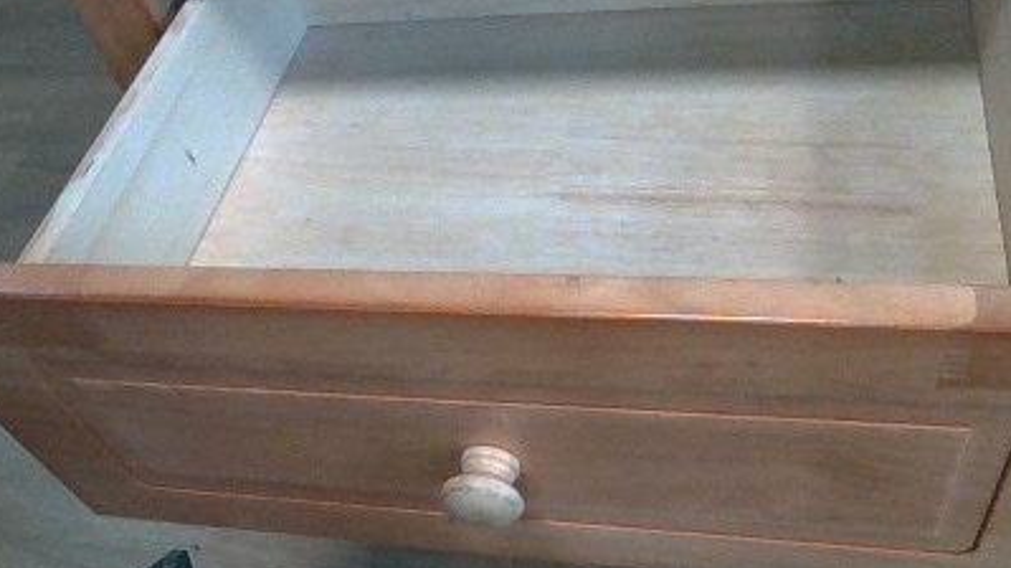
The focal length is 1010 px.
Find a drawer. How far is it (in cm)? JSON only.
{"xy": [698, 204], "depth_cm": 41.4}
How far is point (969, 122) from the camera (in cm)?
41.2
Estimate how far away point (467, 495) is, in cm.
29.9
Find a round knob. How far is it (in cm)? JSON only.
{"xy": [485, 495], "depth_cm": 29.7}
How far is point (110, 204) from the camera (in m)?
0.390
